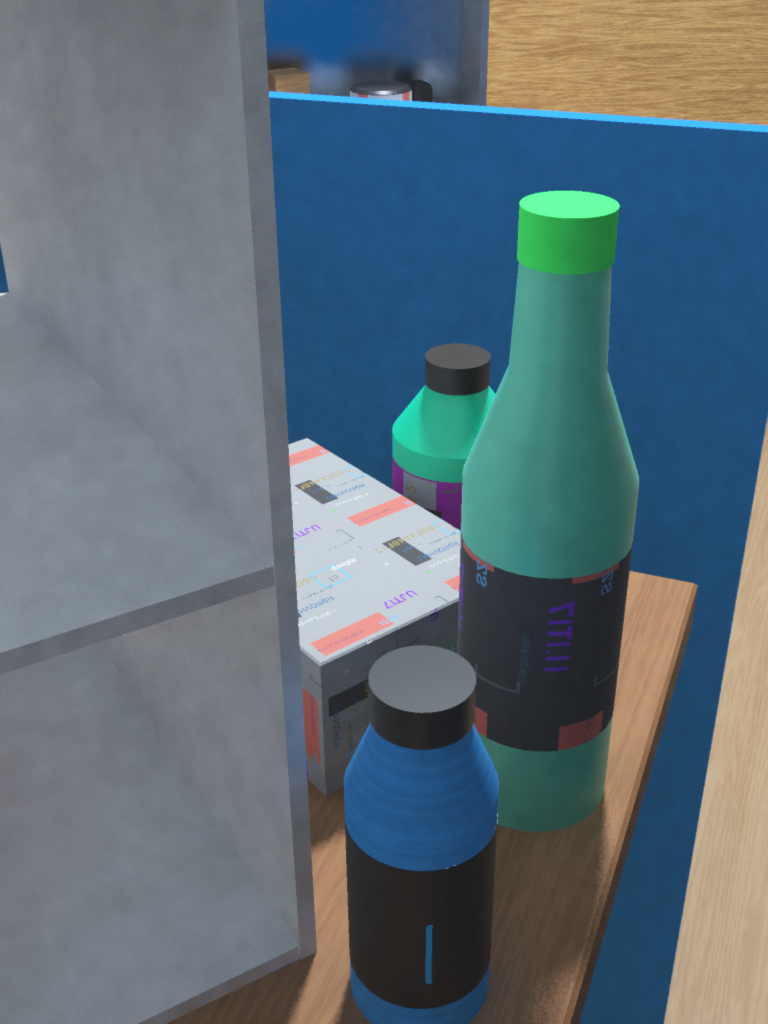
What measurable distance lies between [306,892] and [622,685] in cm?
19.7

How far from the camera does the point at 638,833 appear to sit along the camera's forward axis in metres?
1.05

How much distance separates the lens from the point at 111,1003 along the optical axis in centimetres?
37.5

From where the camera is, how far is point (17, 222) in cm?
46.3

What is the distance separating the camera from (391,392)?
92.6cm

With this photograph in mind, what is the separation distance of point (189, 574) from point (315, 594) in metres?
0.16

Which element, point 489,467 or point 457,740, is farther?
point 489,467

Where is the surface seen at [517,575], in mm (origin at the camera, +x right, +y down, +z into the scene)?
(44, 21, 391)

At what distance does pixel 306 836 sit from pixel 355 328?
1.944 feet

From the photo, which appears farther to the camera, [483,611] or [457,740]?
[483,611]

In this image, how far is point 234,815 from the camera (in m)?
0.42

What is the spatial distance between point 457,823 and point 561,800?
4.85 inches

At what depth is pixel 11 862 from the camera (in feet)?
1.40

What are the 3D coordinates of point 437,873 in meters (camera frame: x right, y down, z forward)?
(0.015, 0.103, 0.333)

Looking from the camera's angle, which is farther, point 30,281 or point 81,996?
point 30,281

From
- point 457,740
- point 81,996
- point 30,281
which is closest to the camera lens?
point 457,740

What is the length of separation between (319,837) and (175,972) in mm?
79

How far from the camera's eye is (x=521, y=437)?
37.6 centimetres

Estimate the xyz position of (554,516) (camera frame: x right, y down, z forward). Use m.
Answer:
(0.055, 0.001, 0.377)

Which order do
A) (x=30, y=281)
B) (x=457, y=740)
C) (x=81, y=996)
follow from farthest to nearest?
(x=30, y=281) → (x=81, y=996) → (x=457, y=740)

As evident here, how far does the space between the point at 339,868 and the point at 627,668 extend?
0.17 m

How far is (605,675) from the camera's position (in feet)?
1.38

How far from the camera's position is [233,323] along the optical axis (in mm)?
296
